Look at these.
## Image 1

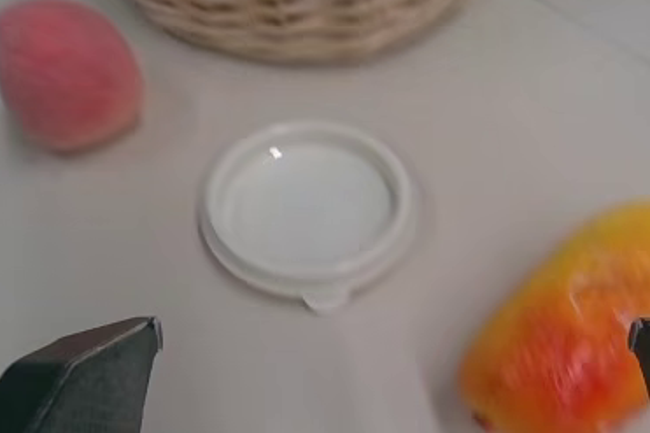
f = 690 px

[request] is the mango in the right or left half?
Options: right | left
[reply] right
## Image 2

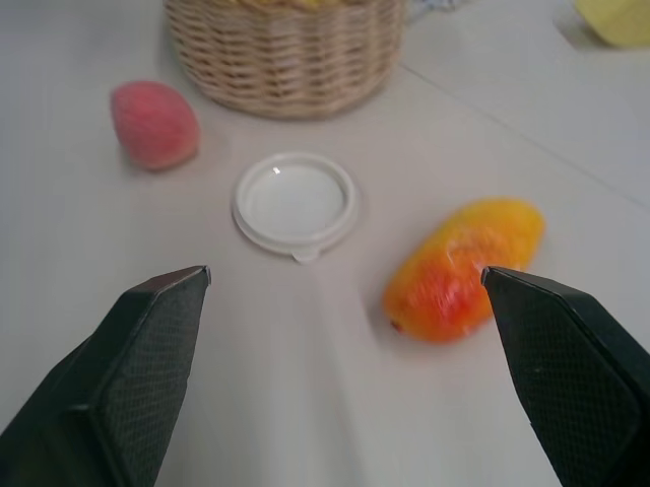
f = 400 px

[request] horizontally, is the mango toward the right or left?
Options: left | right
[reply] right
